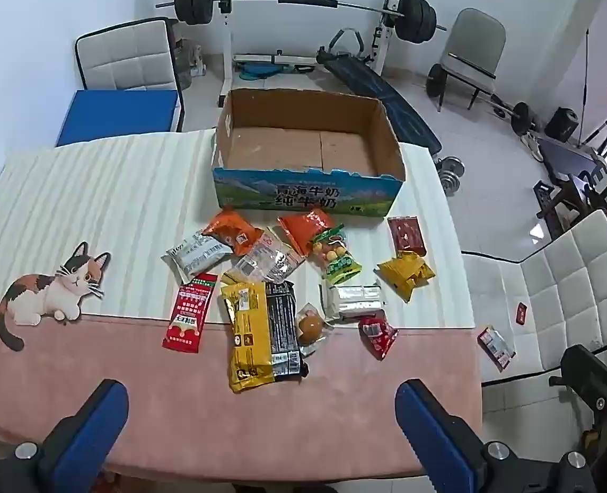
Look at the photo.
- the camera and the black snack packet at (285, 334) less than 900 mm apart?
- yes
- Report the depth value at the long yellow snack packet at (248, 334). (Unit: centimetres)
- The long yellow snack packet at (248, 334) sits about 42.1 cm away.
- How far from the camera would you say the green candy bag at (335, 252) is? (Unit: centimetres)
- About 51.1 cm from the camera.
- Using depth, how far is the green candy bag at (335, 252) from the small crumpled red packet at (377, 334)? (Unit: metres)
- Around 0.142 m.
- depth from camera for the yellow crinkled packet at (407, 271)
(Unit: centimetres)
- It's about 50.4 cm away.
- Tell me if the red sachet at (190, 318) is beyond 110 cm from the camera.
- no
